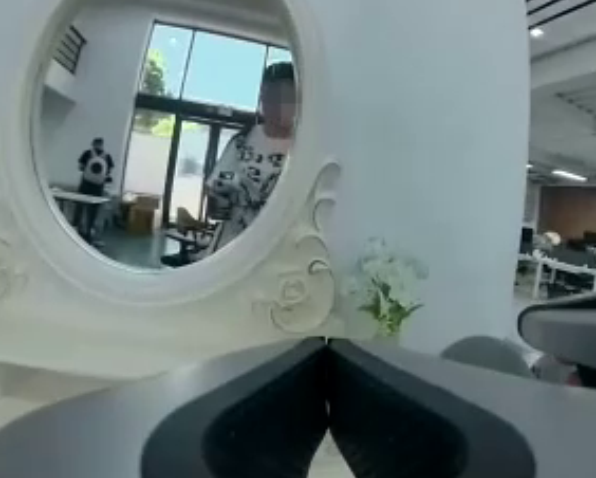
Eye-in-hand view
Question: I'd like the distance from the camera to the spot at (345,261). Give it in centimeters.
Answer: ~59.5 cm

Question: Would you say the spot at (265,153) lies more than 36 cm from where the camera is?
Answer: yes

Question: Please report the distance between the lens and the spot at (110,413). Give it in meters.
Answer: ~0.067 m

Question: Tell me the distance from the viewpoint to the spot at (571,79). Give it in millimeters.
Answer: ~2057 mm

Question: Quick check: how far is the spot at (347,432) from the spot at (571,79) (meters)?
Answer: ~3.460 m

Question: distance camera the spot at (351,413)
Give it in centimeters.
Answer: ~9.7 cm

